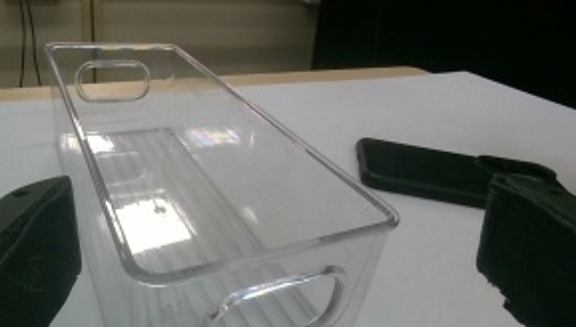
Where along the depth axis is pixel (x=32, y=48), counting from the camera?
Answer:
It's roughly 129.2 centimetres from the lens.
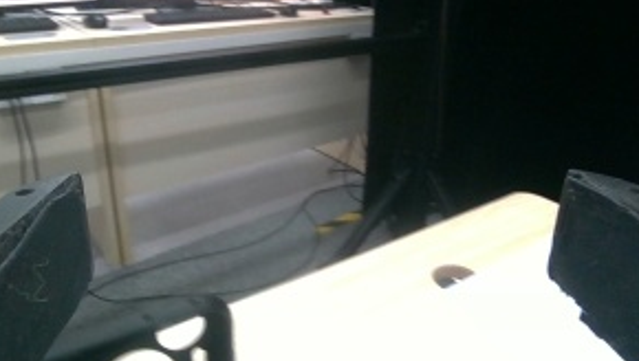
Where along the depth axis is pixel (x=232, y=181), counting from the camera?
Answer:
It's roughly 210.1 centimetres from the lens.
